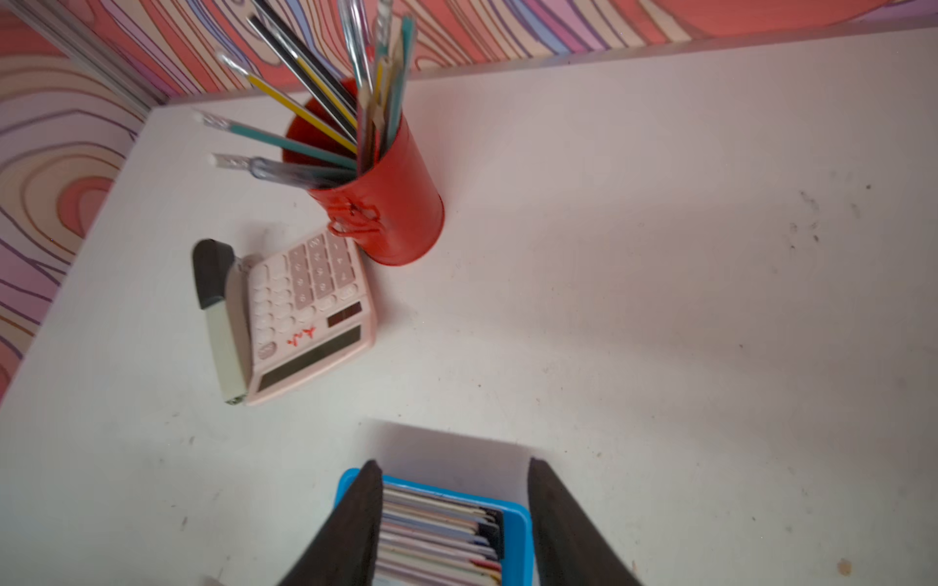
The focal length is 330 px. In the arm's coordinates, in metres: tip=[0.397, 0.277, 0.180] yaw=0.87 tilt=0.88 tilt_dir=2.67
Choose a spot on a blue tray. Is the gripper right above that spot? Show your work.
Blue tray: pixel (519, 538)
Where the gripper would land: (503, 450)
Offset right in the image ~ 0.011 m
Offset up in the image ~ -0.042 m
Image right, in the arm's axes = (cos(yaw), sin(yaw)) = (cos(0.87), sin(0.87)) = (0.645, 0.764)
Image up, in the arm's axes = (-sin(yaw), cos(yaw)) = (-0.764, 0.645)
Move = offset right * image right + offset up * image up = 0.011 * (0.645, 0.764) + (-0.042) * (-0.764, 0.645) = (0.039, -0.019) m
Goal = tip + move = (0.397, 0.277) + (0.039, -0.019) = (0.436, 0.258) m
Distance to move = sqrt(0.039**2 + (-0.019)**2) = 0.043 m
Lined up (within 0.02 m)? 0.043 >= 0.02, so no
